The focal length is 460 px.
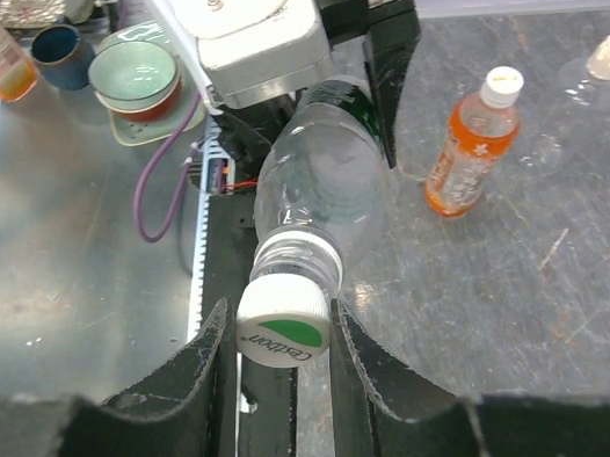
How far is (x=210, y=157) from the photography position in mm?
642

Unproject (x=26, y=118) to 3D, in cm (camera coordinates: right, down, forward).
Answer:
(-43.0, -16.9, 69.0)

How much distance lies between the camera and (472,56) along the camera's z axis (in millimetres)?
677

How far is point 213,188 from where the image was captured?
62.2cm

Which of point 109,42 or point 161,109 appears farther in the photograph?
point 109,42

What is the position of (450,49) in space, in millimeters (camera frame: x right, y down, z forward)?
(215, -265, 685)

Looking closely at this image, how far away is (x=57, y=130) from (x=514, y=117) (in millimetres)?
623

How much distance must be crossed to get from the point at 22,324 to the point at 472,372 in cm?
55.9

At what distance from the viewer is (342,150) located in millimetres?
216

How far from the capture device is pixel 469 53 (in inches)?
26.74

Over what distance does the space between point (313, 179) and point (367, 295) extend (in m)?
0.378

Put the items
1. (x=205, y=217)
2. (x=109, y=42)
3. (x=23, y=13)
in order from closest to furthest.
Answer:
1. (x=205, y=217)
2. (x=109, y=42)
3. (x=23, y=13)

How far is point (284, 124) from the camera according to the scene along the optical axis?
256 mm

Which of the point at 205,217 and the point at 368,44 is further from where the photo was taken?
the point at 205,217

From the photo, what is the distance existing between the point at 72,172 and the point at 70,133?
68 millimetres

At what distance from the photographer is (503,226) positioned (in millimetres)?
573

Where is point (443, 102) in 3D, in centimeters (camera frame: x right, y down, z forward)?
(19.5, -17.7, 65.0)

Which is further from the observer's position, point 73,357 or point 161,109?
point 161,109

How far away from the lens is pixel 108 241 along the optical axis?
60.1cm

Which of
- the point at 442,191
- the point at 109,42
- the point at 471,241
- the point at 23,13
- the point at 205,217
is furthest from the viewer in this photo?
the point at 23,13

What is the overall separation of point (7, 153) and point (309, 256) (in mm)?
694

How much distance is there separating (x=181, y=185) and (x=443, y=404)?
589mm

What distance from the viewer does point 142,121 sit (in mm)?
621
